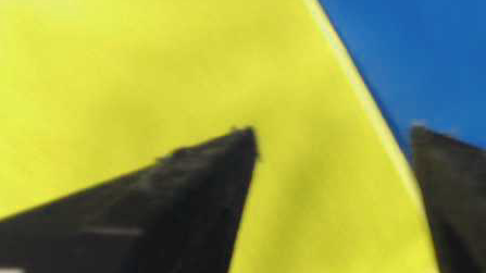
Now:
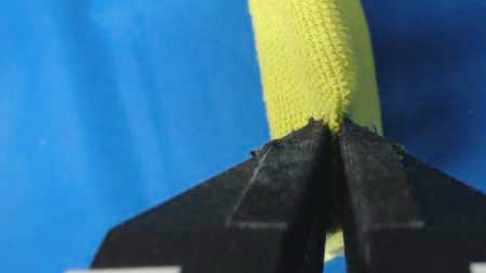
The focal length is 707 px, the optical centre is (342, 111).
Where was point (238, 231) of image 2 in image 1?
on the gripper
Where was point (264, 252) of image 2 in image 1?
on the gripper
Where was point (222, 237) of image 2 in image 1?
on the gripper
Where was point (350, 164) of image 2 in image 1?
on the gripper
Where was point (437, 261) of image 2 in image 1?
on the gripper
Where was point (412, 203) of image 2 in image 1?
on the gripper
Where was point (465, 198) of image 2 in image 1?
on the gripper
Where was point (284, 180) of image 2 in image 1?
on the gripper
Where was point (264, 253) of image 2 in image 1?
on the gripper
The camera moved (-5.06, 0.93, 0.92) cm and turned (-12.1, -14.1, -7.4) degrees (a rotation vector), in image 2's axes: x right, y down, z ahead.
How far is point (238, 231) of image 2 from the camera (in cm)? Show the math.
In image 1: it moves with the camera, so can't triangulate
Depth by eye: about 8.6 cm
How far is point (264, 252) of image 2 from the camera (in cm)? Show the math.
In image 1: it moves with the camera, so can't triangulate
Depth by eye: about 8.2 cm
